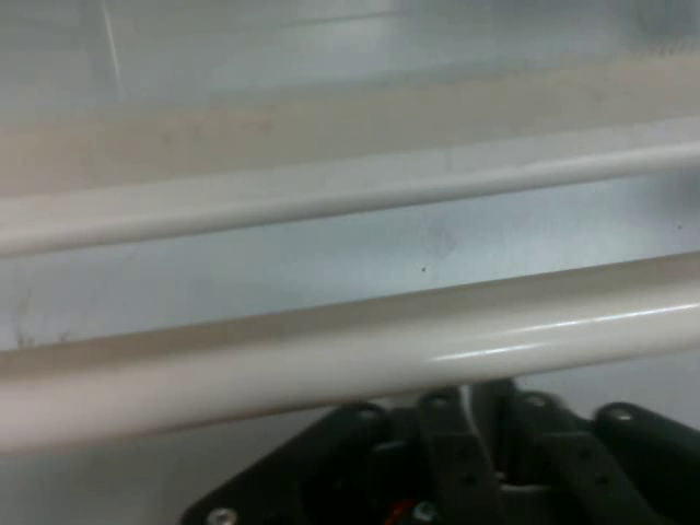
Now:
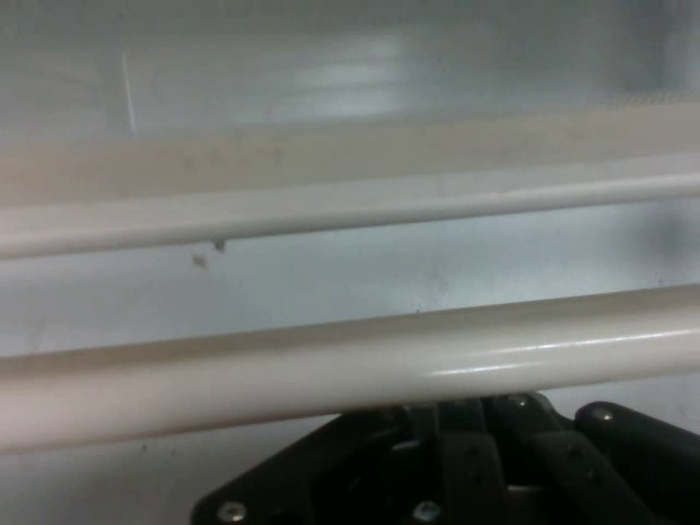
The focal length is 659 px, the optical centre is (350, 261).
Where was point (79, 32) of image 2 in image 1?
out of view
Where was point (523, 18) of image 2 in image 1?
out of view
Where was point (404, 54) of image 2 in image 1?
out of view
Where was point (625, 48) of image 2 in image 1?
out of view
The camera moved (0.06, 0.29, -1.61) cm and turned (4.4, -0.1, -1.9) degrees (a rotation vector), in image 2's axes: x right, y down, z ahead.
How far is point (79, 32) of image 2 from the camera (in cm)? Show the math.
Same point in image 1: out of view, so can't triangulate
Depth: about 30.6 cm
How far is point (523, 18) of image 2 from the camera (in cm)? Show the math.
Same point in image 1: out of view, so can't triangulate
Depth: about 33.4 cm
